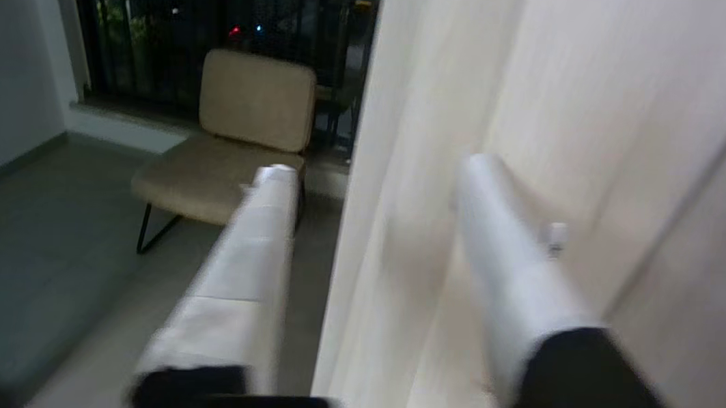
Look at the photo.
What's the distance from my viewpoint to the point at 143,83? Measure in meters. Round it.
Answer: 2.4 m
Say the depth of the point at 37,39. Measure in meters. Round it.
Answer: 2.2 m
What is the depth value of the point at 14,274? Measure in meters. Round it.
Answer: 1.7 m
From where the camera stands, is the point at 2,97 or the point at 111,127 closer?
Answer: the point at 2,97
What's the range from the camera to the point at 68,82? Measure in meters. Round it.
Answer: 2.3 m
is the camera less than 1.4 m away from the point at 41,110
Answer yes or no.
Answer: no
